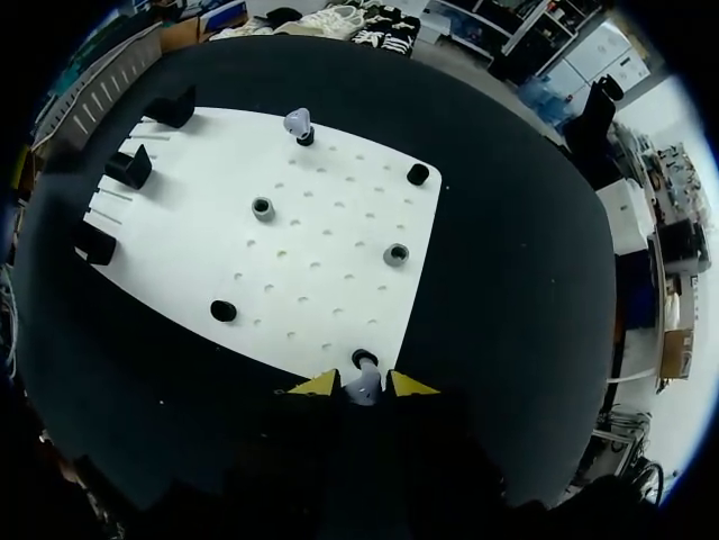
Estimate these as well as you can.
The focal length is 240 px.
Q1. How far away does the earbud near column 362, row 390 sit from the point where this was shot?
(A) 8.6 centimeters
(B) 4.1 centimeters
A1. A

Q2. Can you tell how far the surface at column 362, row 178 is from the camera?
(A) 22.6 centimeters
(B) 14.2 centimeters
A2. B

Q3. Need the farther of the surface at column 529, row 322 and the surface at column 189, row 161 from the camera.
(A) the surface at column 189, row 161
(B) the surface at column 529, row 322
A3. B

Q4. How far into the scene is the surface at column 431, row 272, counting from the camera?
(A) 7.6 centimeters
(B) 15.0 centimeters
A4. B

